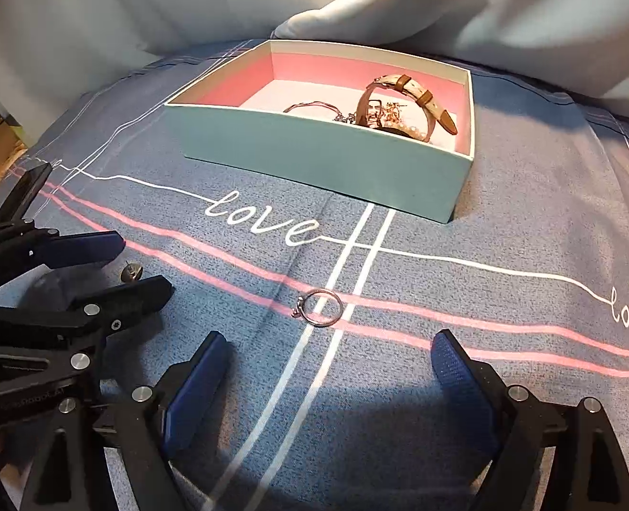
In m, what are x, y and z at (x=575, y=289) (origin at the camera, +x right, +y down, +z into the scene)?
(0.141, 0.019, 0.112)

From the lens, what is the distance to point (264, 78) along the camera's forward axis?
0.262 meters

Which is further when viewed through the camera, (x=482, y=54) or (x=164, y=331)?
(x=482, y=54)

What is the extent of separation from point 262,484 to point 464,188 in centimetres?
19.1

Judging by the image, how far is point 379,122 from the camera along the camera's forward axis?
0.207 m

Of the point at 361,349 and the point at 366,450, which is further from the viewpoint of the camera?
the point at 361,349

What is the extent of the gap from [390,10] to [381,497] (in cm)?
38.7

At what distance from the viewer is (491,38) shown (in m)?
0.212

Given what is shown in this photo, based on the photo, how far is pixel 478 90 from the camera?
24.7 cm

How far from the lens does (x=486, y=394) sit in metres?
0.068

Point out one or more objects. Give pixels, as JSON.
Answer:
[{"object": "thin silver ring", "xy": [321, 307]}]

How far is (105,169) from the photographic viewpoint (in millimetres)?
225

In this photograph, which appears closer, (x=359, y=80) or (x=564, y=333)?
(x=564, y=333)

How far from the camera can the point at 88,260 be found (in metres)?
0.138

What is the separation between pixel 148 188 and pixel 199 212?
2.41 inches

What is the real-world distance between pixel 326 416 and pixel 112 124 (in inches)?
16.29

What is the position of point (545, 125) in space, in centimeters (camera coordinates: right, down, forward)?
(22.9, -13.1, 20.5)

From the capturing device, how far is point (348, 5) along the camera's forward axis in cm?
22.6
